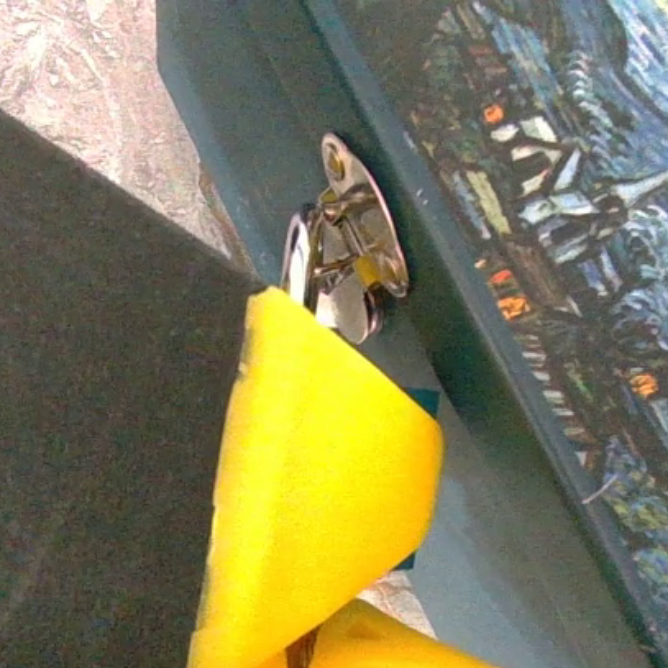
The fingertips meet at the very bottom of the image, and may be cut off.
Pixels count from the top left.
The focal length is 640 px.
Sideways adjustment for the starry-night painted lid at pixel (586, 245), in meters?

right by 0.041 meters

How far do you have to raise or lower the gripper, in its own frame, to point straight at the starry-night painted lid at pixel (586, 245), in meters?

up by 0.052 meters

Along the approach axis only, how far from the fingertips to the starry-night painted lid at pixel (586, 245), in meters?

0.023 meters

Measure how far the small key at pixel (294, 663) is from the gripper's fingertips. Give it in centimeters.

2.2 centimeters

